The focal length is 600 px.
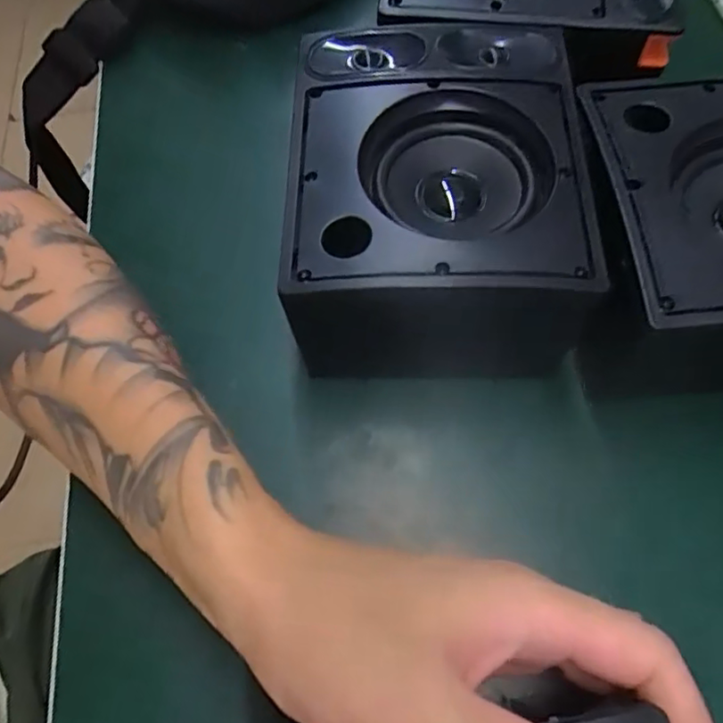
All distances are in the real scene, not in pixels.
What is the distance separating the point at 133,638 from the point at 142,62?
0.327 meters

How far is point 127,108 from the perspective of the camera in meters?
0.389

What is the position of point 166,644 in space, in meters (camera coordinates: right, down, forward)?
(-0.079, 0.115, 0.241)

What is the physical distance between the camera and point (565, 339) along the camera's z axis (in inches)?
9.76

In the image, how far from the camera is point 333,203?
0.234 meters

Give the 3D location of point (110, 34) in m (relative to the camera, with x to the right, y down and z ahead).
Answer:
(-0.149, -0.195, 0.357)

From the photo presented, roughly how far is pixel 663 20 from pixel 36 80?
1.211 feet

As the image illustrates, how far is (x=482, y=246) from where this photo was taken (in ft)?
0.715

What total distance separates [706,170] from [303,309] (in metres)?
0.176

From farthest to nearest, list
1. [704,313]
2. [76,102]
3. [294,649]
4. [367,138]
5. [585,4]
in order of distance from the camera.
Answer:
[76,102], [585,4], [367,138], [704,313], [294,649]

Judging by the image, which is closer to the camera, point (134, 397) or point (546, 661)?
point (546, 661)

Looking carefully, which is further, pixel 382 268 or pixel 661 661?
pixel 382 268

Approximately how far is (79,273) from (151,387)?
63 mm

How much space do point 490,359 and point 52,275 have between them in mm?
187

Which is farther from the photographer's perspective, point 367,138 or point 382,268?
point 367,138

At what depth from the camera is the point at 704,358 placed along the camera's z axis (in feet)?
0.835

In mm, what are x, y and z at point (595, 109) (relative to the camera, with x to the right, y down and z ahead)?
(95, -103, 242)

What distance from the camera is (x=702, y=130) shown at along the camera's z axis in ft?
0.800

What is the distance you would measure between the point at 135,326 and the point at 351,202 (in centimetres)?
9.8

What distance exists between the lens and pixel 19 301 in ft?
0.760

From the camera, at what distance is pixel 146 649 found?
0.241m

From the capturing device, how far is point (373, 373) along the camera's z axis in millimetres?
281

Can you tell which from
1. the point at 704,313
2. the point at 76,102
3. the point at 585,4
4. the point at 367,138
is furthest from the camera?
the point at 76,102
